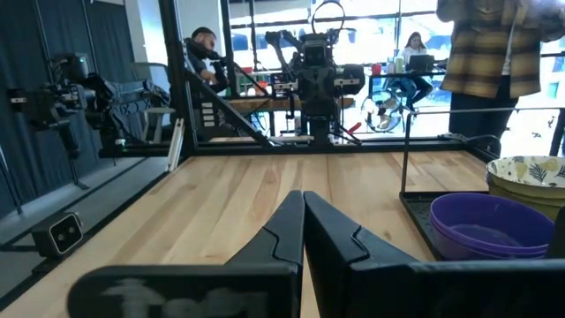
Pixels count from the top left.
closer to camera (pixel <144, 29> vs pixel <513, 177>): Pixel <513, 177>
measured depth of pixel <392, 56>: 14 feet
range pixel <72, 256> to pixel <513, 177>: 2 feet
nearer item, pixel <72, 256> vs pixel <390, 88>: Pixel <72, 256>
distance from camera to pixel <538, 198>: 1 foot
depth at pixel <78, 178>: 9 feet
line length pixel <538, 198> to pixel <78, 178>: 11 feet
